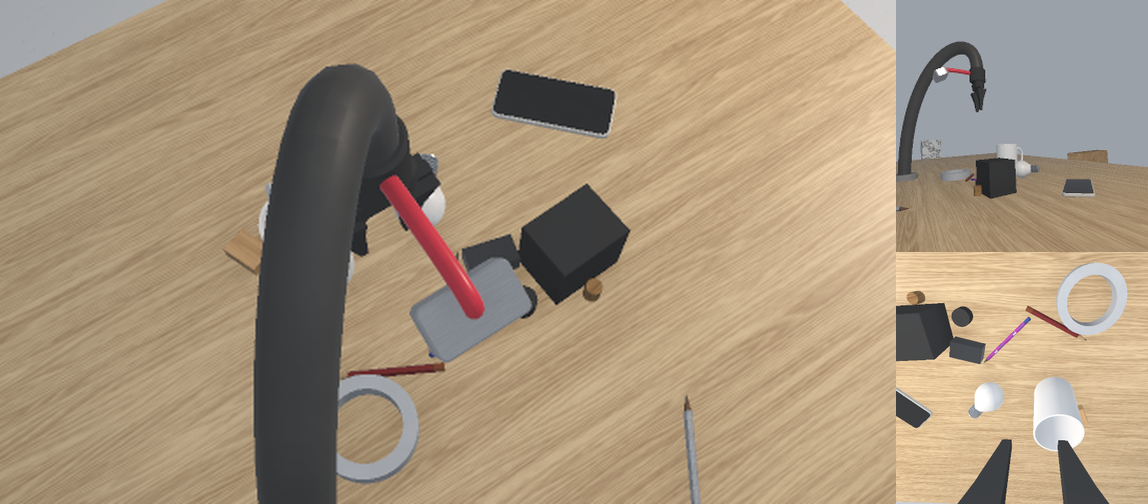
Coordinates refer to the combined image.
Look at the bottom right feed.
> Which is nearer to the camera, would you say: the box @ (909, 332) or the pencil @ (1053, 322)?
box
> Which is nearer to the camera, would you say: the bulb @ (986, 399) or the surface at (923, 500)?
bulb @ (986, 399)
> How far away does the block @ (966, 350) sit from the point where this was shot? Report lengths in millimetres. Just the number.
348
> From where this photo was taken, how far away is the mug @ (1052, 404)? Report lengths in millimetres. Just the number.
320
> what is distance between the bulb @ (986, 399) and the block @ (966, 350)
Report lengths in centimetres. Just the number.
9.6
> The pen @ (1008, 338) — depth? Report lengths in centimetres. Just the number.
35.3
